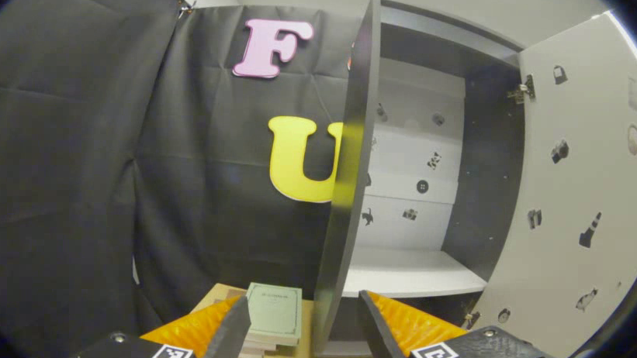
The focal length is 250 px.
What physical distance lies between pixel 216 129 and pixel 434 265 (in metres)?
0.874

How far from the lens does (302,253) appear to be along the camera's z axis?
0.873 meters

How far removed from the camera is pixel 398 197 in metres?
0.707

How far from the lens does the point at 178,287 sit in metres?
0.838

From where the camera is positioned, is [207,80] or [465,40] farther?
[207,80]

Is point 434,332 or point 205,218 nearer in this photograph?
point 434,332

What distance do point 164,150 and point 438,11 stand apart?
0.999 m

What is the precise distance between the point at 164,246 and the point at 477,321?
1080 mm

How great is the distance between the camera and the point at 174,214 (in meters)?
0.832

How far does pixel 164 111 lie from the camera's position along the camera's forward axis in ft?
2.622

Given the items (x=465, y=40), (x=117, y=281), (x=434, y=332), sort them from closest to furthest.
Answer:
1. (x=434, y=332)
2. (x=465, y=40)
3. (x=117, y=281)

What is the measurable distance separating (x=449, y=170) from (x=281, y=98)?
0.651 m

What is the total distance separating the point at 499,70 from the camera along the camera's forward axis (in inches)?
18.63

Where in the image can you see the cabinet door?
[584, 202]

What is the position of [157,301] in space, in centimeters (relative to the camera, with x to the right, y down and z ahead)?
(-74.0, 65.7, 84.4)

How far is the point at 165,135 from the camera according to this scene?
805 mm

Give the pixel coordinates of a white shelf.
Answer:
(410, 275)

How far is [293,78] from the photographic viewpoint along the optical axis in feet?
2.873

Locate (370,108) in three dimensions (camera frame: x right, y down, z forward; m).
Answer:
(0.085, -0.128, 0.380)
